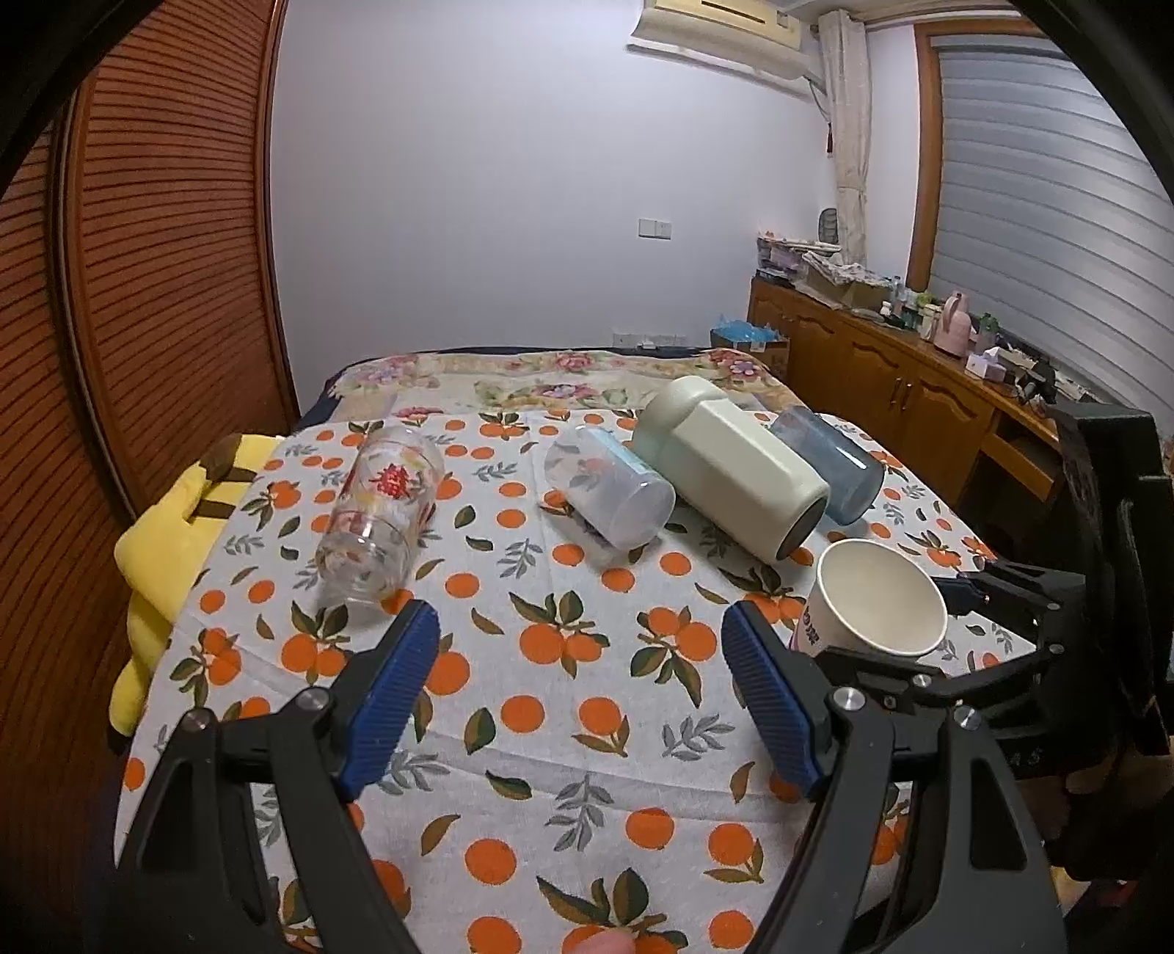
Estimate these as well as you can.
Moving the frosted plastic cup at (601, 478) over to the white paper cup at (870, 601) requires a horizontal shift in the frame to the right.
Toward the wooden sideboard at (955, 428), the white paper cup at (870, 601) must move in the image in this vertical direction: up.
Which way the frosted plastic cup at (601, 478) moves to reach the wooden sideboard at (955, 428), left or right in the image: right.
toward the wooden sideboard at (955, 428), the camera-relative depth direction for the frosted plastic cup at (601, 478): farther
